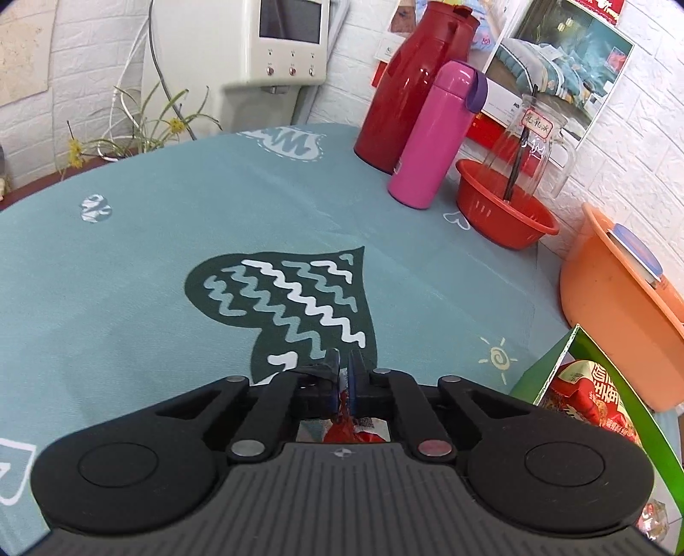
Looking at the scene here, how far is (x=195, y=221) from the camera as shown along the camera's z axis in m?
0.257

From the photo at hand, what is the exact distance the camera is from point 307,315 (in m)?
0.223

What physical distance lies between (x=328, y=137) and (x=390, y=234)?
0.279 metres

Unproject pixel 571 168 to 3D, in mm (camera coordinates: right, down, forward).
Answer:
(365, -175, 394)

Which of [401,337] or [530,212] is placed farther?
[530,212]

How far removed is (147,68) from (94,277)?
28.45 inches

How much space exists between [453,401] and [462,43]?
474 mm

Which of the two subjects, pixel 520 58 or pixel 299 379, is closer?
pixel 299 379

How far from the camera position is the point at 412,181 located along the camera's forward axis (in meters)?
0.383

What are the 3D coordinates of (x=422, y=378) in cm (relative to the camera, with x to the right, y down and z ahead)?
(5.4, 7.1, 21.2)

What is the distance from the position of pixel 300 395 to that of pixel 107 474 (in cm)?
6.1

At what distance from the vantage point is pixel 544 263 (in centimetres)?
43.0

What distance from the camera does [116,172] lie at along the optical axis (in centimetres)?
27.6

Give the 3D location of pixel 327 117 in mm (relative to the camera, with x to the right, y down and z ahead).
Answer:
(-37, -353, 642)

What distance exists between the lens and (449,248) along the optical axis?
35.8cm

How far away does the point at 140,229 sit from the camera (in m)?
0.229

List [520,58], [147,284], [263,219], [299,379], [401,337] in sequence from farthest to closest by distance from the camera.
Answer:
[520,58]
[263,219]
[401,337]
[147,284]
[299,379]

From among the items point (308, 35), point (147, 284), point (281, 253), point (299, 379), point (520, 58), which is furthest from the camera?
point (308, 35)

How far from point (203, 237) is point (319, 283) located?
0.105 metres

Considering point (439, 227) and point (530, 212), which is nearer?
point (439, 227)

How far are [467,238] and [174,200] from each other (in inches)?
13.71

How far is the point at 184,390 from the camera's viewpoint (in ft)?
0.507

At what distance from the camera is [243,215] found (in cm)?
28.3
